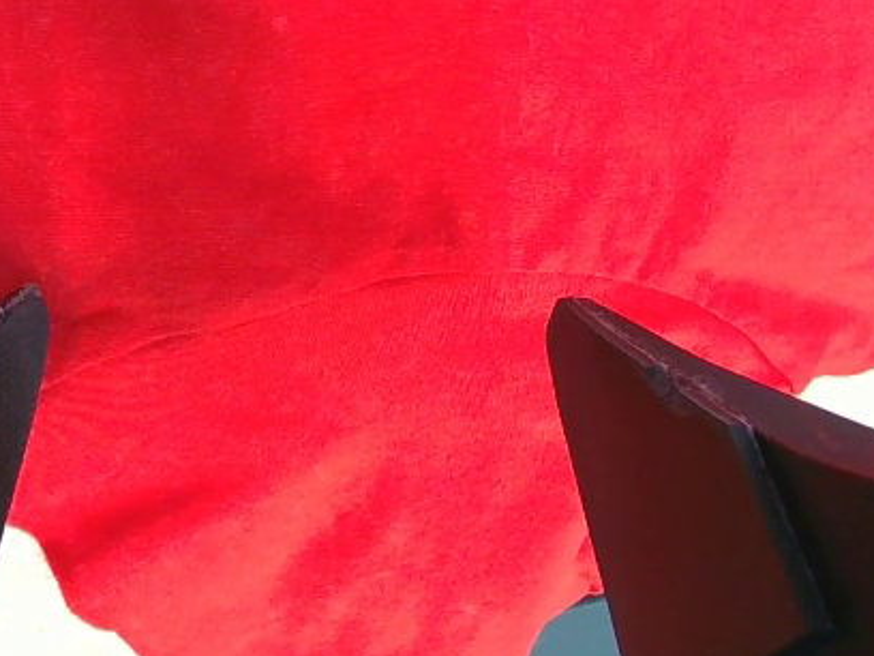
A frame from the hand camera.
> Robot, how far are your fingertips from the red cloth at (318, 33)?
My estimate: 4.9 cm.
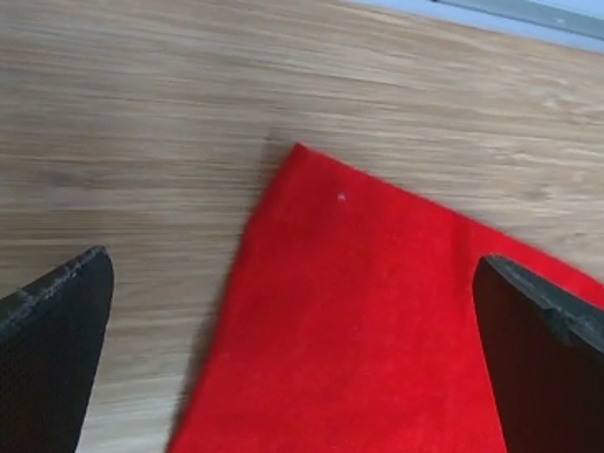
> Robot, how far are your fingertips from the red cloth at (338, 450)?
My estimate: 7.1 cm.
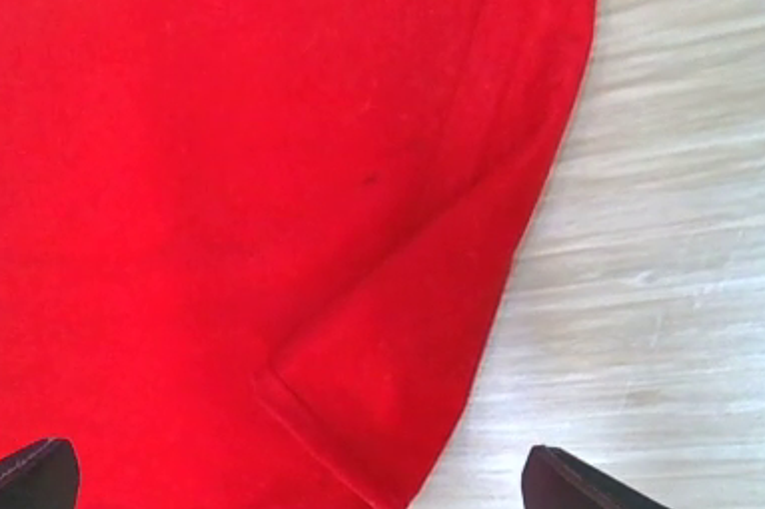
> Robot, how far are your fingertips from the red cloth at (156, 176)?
My estimate: 24.5 cm.
